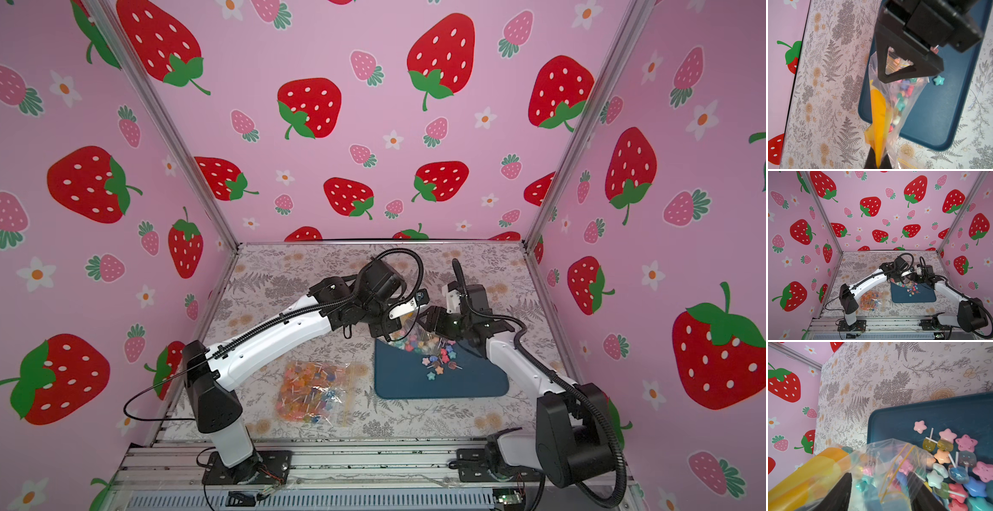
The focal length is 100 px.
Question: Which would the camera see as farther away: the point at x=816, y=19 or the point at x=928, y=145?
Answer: The point at x=816, y=19.

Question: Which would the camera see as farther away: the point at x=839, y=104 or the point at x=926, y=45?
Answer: The point at x=839, y=104.

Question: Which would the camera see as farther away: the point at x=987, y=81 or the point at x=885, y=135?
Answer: The point at x=987, y=81.

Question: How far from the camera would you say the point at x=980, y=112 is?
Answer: 8.9 in.

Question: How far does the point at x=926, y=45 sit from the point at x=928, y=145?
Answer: 10.7 in.

